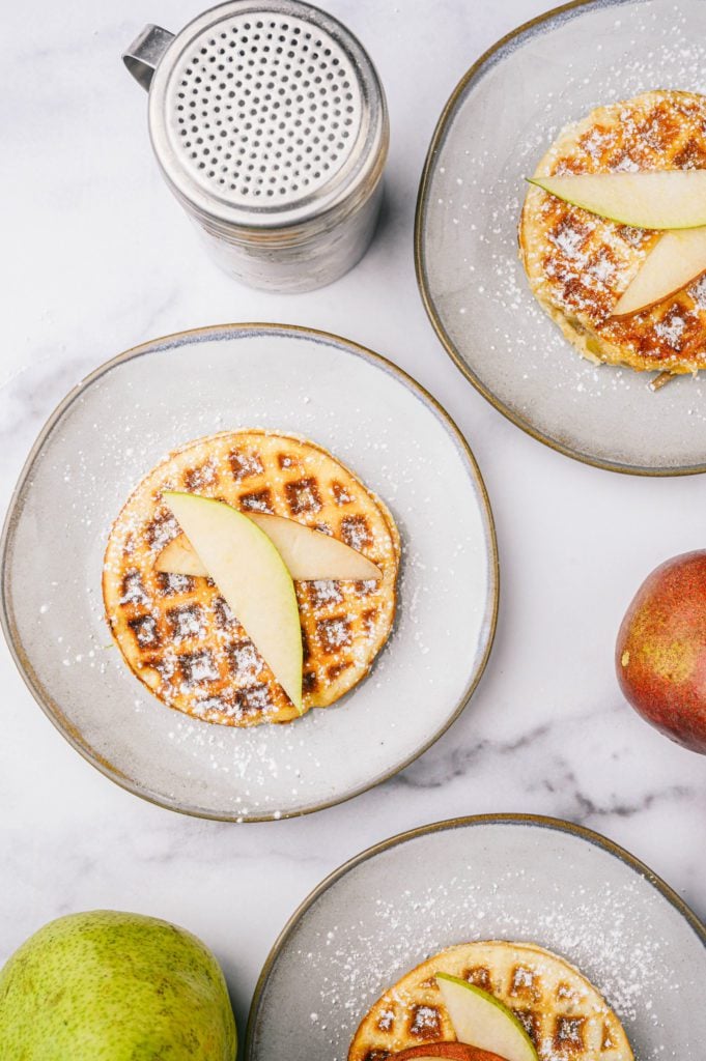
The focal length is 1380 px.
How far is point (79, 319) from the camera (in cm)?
50.4
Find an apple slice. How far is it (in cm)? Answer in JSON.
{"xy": [291, 548], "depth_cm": 46.4}
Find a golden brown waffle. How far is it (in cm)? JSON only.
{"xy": [194, 607], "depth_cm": 47.2}
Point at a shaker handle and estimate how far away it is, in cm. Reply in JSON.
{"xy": [146, 53], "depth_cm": 41.9}
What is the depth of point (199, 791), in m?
0.48
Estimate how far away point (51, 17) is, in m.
0.50
